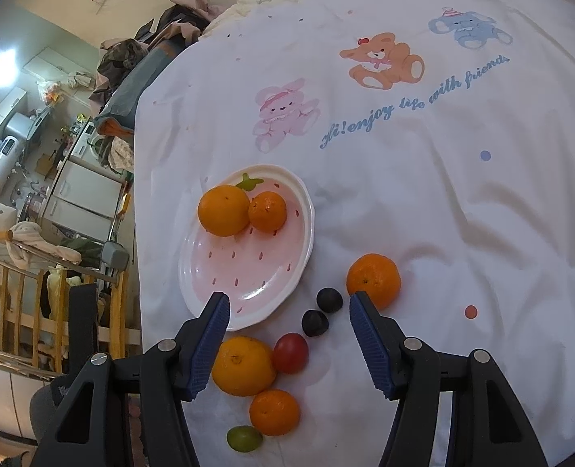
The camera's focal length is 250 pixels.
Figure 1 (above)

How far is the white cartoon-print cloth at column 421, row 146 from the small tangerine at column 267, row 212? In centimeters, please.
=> 16.8
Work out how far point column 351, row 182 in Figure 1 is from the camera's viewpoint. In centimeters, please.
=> 23.4
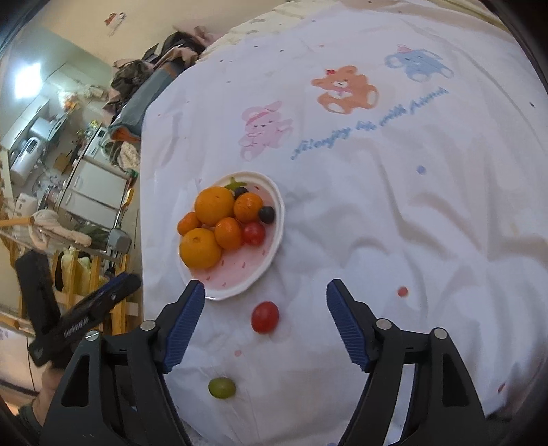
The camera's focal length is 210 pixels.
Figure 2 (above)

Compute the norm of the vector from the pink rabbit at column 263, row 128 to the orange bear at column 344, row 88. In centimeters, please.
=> 16.4
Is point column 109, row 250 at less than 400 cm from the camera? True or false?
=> true
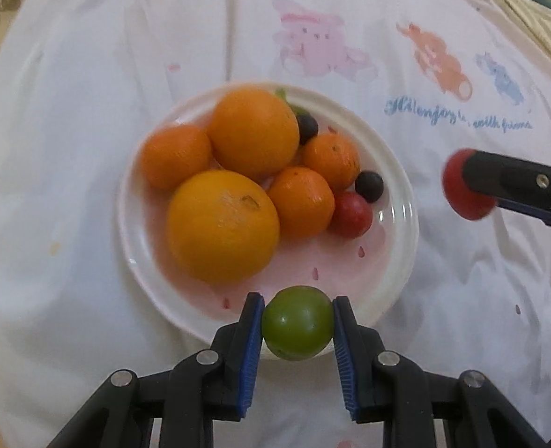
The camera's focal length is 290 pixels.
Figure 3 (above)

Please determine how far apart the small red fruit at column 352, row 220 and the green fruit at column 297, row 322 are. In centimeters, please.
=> 9.6
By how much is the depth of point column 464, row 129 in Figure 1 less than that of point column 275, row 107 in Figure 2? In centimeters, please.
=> 18.4
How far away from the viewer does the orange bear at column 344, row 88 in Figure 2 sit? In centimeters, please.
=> 28.0
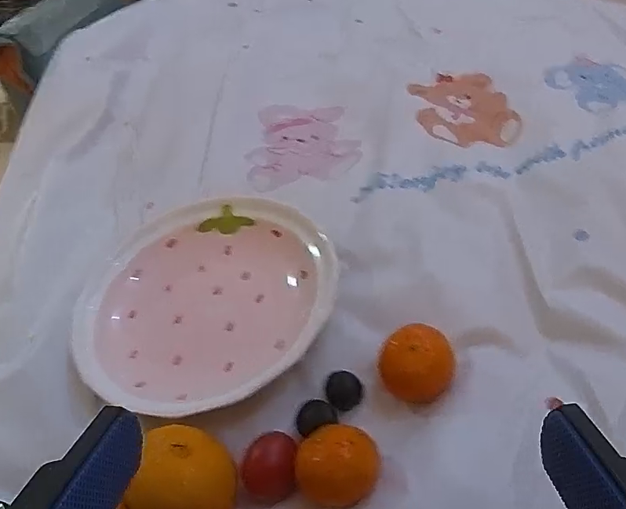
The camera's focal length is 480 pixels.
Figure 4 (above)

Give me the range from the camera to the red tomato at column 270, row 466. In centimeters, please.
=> 22.9
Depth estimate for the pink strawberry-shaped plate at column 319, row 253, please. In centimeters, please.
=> 34.0
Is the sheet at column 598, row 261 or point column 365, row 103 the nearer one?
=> sheet at column 598, row 261
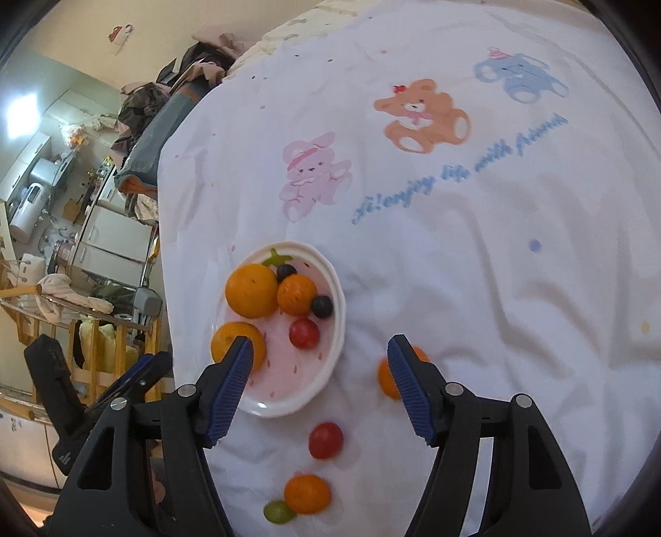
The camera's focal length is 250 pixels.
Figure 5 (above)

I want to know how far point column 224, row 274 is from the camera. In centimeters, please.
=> 35.8
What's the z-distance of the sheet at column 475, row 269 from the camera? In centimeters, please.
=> 17.7
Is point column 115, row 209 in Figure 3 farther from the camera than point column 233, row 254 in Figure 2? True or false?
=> false
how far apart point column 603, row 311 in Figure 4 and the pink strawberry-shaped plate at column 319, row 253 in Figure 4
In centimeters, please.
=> 19.5
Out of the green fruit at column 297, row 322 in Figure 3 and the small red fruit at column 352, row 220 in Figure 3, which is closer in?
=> green fruit
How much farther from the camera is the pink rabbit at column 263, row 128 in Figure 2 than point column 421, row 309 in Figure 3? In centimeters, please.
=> 16.8
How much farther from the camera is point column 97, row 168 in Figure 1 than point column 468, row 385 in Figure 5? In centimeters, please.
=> 188.1
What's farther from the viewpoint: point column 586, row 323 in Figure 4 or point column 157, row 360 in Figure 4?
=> point column 157, row 360 in Figure 4
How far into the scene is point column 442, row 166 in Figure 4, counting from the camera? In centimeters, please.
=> 38.9
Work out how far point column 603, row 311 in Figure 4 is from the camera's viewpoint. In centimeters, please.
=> 25.7
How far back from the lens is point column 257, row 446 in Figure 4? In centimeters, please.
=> 23.9
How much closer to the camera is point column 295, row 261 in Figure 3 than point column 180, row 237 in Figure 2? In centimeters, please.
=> 16.4
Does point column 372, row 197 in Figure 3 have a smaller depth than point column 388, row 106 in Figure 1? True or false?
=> true
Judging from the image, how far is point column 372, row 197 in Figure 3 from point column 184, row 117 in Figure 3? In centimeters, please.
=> 14.7
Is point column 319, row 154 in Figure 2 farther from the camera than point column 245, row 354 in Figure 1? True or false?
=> true
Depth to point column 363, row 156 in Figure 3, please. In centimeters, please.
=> 21.4
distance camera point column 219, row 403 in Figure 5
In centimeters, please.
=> 7.5
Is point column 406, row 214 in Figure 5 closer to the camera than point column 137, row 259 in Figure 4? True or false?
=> true
